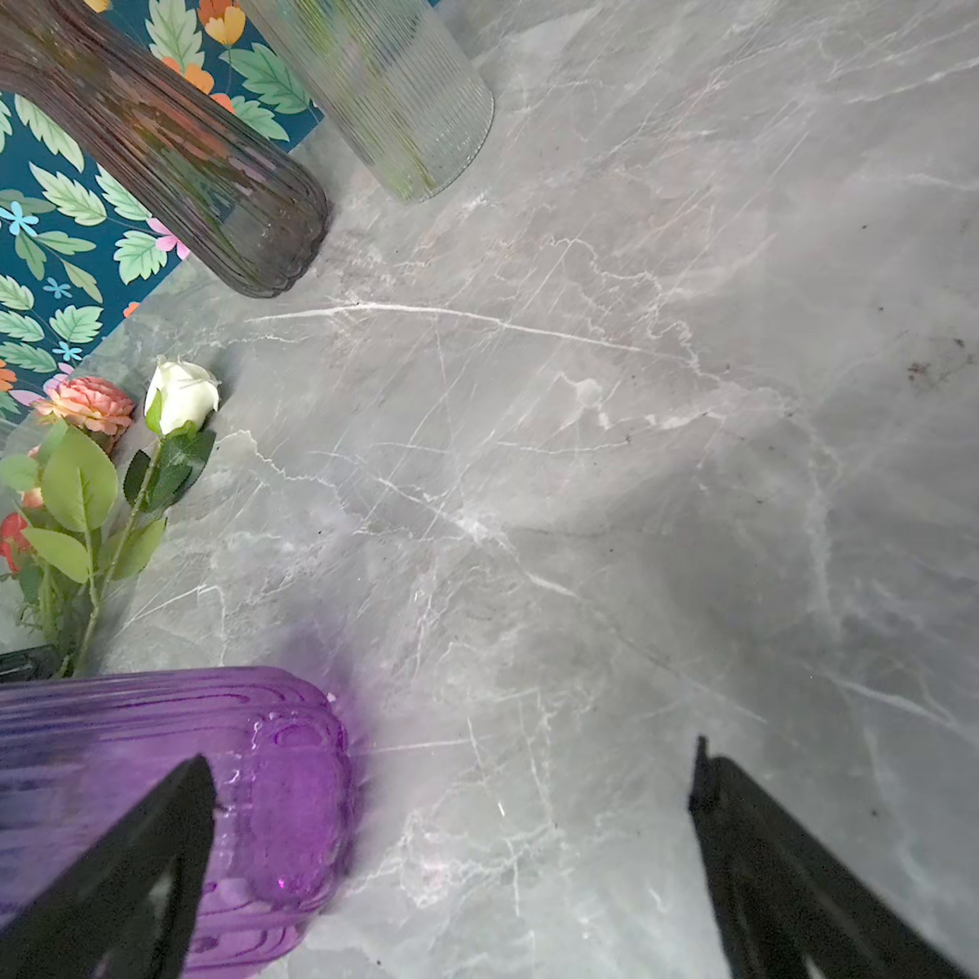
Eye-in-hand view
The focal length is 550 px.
Operator: If objects were handed over in order from the top of the image to the bottom, which of the white rose located at (188, 385) or the vase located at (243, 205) would be handed over last?
Robot: the white rose
Operator: If the vase were slid straight up to the top edge of the photo, would it still be in the right half?
Robot: no
Operator: To keep clear of the vase, which way should the gripper head, right or left, from the camera's view?
Robot: right
